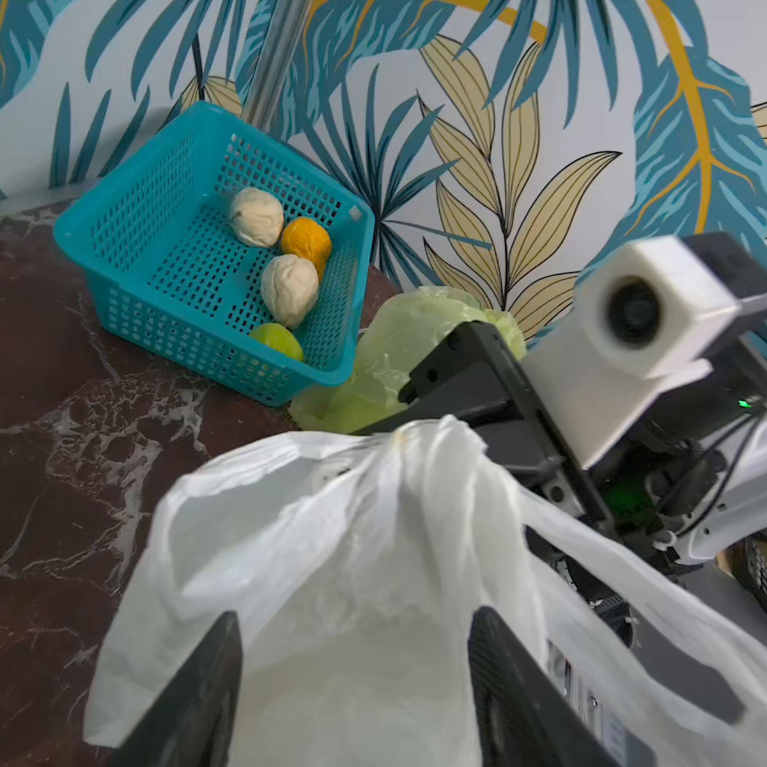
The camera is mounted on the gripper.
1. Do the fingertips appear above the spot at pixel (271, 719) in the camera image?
Yes.
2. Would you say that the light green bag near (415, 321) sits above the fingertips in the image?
Yes.
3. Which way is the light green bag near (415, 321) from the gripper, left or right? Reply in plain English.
I'd say right.
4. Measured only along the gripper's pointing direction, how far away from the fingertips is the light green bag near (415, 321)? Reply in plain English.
It's 33.8 cm.
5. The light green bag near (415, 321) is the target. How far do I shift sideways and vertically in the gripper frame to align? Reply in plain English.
Move the gripper 5.8 cm to the right and 5.2 cm down.
